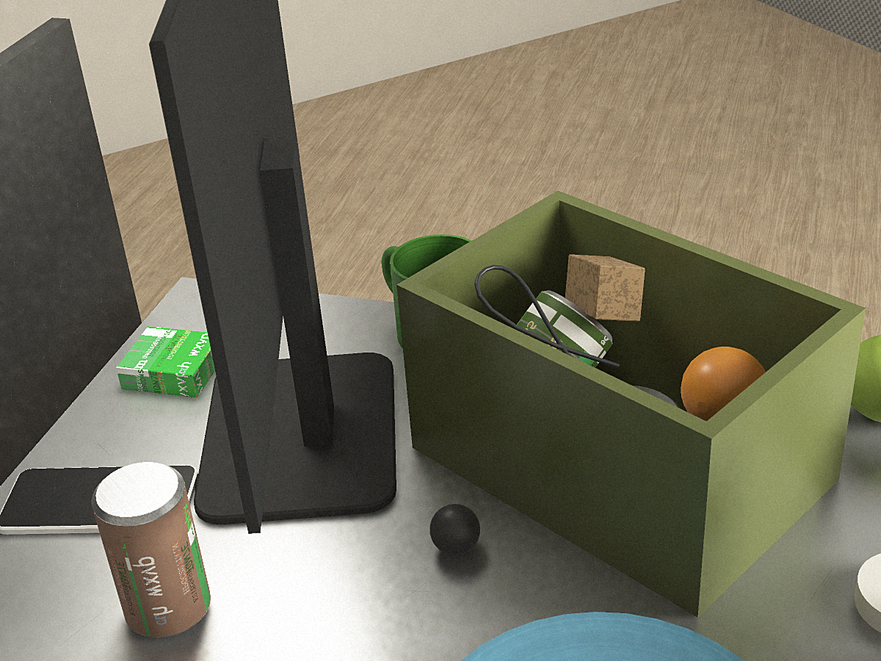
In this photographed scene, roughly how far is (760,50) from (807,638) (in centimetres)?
350.8

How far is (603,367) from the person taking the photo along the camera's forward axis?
116.5 cm

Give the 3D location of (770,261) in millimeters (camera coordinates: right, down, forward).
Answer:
(803, -167, 3056)

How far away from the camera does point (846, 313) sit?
93.6 cm

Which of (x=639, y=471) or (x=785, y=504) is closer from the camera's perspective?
(x=639, y=471)

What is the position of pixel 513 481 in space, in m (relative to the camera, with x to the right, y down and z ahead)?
(0.059, 0.122, 1.015)

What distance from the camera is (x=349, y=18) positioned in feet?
12.955

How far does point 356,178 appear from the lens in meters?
3.555

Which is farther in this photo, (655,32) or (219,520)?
(655,32)

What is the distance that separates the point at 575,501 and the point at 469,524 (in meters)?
0.084

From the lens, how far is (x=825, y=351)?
914 millimetres

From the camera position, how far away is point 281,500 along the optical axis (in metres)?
1.043

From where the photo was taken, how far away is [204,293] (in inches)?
28.19

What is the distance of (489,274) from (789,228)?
228.3 cm

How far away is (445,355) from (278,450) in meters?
0.192

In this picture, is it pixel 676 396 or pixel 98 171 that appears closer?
pixel 676 396

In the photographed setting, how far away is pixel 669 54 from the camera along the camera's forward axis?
4.140 m
